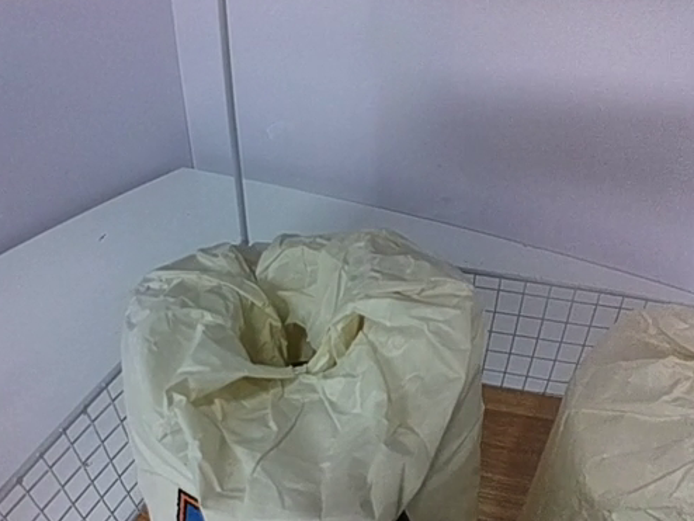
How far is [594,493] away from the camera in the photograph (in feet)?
0.269

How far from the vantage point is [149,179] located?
65.3 centimetres

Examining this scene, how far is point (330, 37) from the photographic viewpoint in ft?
1.606

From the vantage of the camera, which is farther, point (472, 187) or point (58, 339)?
point (472, 187)

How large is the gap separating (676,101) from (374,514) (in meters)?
0.421

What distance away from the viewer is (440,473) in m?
0.091

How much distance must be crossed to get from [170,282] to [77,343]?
25.1cm

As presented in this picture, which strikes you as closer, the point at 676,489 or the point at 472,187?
the point at 676,489

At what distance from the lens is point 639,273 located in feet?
1.336

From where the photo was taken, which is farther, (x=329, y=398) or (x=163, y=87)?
(x=163, y=87)

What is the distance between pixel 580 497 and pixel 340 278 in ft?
0.265

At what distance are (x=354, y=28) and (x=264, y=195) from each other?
215 mm

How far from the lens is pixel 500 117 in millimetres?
430

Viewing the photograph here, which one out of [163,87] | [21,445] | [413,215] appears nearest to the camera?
[21,445]

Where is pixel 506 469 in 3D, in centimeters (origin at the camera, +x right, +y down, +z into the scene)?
(7.9, 10.0, 21.1)

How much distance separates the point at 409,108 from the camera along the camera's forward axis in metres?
0.479

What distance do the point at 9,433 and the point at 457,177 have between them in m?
0.450

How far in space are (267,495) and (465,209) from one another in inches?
17.88

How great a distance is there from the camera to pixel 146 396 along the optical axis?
0.092 meters

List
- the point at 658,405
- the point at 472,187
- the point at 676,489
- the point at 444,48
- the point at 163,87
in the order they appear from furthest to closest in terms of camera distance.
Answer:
the point at 163,87, the point at 472,187, the point at 444,48, the point at 658,405, the point at 676,489

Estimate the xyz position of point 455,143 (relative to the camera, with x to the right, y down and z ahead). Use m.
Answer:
(0.110, -0.117, 0.468)

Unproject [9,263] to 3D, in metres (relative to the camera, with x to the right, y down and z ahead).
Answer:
(-0.357, 0.001, 0.425)

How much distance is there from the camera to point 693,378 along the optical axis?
9.3 cm
